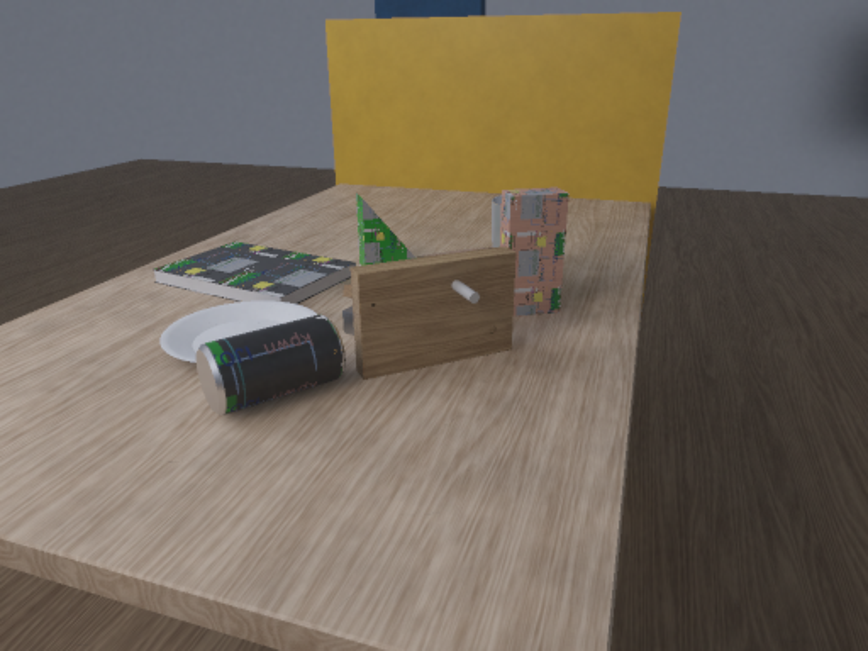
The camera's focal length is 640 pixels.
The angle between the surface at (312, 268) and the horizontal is 0 deg.
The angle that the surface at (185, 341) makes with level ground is 22 deg.
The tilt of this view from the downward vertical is 67 deg.
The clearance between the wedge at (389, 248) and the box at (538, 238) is 18.6 cm.
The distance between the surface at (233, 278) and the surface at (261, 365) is 33.7 cm.
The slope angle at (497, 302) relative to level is 90 deg.
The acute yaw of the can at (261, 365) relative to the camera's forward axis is 54 deg.
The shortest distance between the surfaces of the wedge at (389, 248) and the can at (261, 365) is 29.4 cm.
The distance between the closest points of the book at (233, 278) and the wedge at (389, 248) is 1.4 cm.
